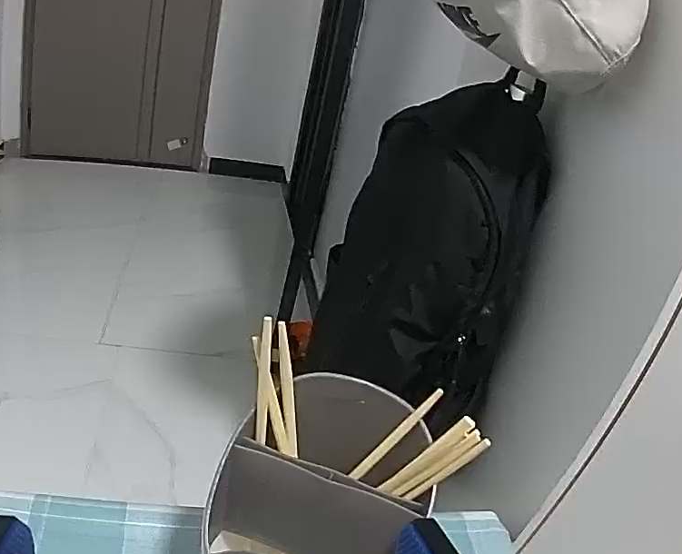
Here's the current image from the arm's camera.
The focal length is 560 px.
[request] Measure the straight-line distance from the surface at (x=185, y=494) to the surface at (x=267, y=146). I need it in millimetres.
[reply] 1890
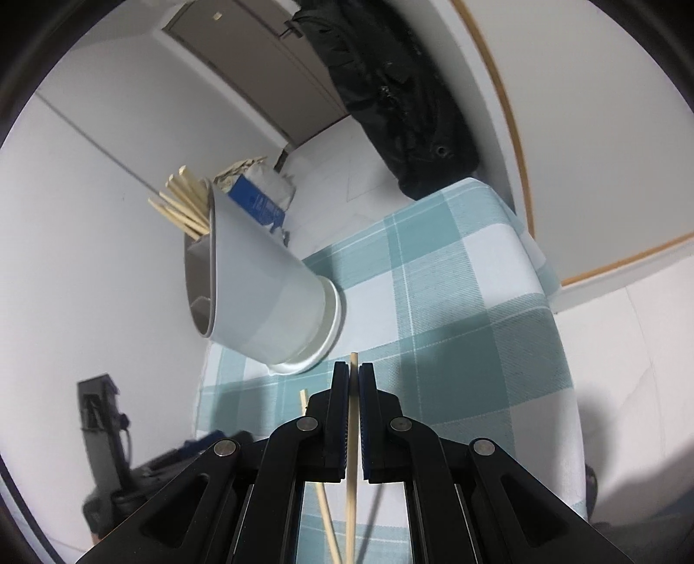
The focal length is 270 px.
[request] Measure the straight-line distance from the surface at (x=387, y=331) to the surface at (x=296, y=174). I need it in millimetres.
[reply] 1931
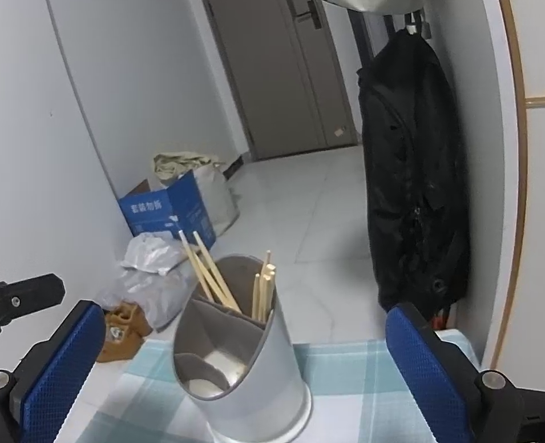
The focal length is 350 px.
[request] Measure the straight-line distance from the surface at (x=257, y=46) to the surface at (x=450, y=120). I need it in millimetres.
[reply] 2242
